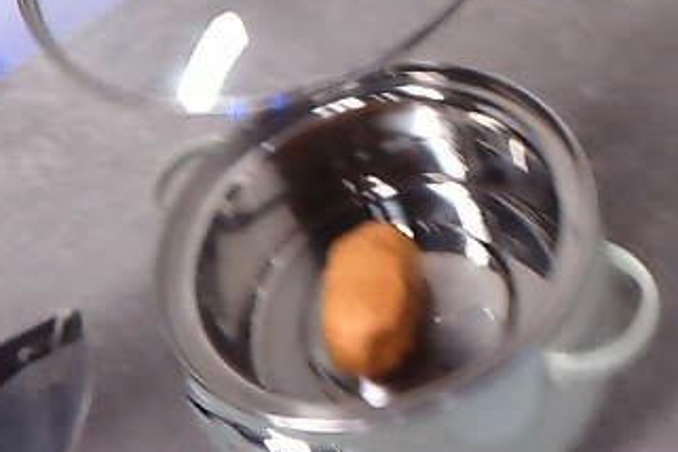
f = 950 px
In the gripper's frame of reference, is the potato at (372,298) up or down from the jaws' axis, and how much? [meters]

Down by 0.183 metres.

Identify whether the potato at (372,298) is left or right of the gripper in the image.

Left.

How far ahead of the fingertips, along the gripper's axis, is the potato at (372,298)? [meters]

0.328 metres.

